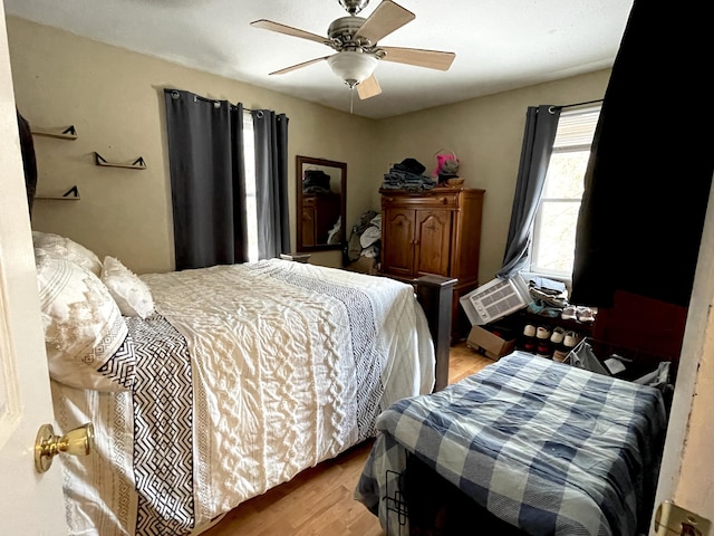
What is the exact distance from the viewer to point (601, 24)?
214 cm

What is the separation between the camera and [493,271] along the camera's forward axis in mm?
3559

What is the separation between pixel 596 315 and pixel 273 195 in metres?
2.83

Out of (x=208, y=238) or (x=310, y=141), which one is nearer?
(x=208, y=238)

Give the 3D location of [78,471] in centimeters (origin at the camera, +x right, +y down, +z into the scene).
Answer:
(-88, 65, 113)

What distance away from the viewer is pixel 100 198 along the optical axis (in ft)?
8.49

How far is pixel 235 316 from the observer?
1602 mm

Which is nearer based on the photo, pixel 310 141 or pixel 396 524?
pixel 396 524

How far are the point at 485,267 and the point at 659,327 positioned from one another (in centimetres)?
162

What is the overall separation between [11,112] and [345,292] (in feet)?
5.30

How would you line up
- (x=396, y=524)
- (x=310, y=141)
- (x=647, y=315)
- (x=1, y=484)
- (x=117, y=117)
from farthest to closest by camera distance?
(x=310, y=141)
(x=117, y=117)
(x=647, y=315)
(x=396, y=524)
(x=1, y=484)

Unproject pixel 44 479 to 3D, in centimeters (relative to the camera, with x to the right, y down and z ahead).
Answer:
(-49, 33, 56)

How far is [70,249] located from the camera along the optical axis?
5.40 feet

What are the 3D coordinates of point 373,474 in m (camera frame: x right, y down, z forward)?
(0.06, 0.76, 1.32)

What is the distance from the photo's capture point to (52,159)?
2.36 meters

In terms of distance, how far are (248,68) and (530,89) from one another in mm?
2452

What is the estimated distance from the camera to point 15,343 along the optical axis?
503mm

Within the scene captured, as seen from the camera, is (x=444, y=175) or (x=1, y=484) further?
(x=444, y=175)

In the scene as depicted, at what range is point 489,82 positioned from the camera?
3117 millimetres

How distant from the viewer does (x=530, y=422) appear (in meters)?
1.23

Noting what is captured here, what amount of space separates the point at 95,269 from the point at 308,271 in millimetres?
1283

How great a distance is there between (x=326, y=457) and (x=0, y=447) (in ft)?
4.97

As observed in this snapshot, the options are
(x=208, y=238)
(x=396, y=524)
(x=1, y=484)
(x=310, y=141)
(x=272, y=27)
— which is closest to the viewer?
(x=1, y=484)
